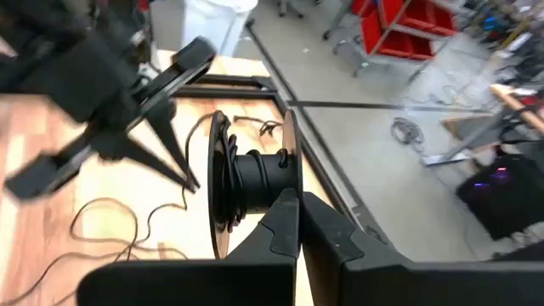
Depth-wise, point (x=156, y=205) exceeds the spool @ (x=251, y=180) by 0.327m.
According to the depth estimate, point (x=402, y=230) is 1.812m from the camera.
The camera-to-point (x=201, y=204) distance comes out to 0.484m.
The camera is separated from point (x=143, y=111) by 0.208m.
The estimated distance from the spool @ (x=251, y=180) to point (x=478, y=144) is 3.035m.
